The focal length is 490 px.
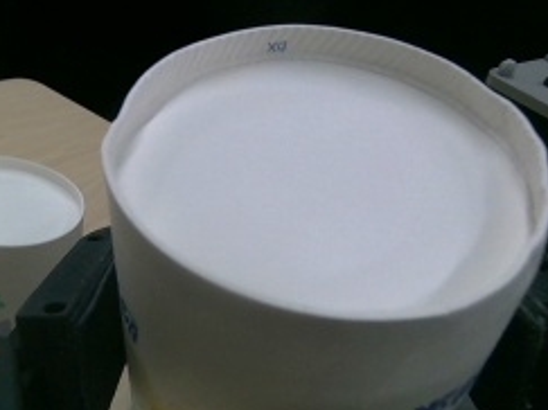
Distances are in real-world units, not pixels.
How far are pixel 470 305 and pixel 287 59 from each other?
5.4 centimetres

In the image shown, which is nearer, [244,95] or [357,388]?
[357,388]

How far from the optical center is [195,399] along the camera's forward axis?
62 millimetres

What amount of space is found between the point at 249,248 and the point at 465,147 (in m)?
0.039

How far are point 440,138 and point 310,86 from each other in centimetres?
2.3

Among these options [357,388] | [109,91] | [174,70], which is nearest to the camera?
[357,388]

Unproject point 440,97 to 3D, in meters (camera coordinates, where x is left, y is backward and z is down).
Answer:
(-0.028, -0.086, -0.018)

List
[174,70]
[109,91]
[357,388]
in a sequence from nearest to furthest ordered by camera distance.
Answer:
[357,388]
[174,70]
[109,91]

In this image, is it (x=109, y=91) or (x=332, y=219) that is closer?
(x=332, y=219)

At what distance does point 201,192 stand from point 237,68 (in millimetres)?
29

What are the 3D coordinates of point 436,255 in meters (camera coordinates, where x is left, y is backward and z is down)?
(-0.020, -0.062, 0.006)

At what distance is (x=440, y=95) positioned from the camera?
8.6 cm

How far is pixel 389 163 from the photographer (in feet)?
0.238

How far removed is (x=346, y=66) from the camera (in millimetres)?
90

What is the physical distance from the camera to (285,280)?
57mm

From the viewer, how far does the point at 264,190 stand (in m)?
0.067

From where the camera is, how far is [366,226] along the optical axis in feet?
0.211

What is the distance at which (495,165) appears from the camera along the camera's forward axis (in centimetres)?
7.5

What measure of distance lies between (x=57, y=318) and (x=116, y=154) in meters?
0.024

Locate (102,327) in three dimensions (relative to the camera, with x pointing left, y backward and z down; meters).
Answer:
(0.027, -0.076, 0.020)

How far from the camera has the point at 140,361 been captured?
0.221 ft

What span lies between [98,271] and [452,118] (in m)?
0.063

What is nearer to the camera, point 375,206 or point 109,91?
point 375,206
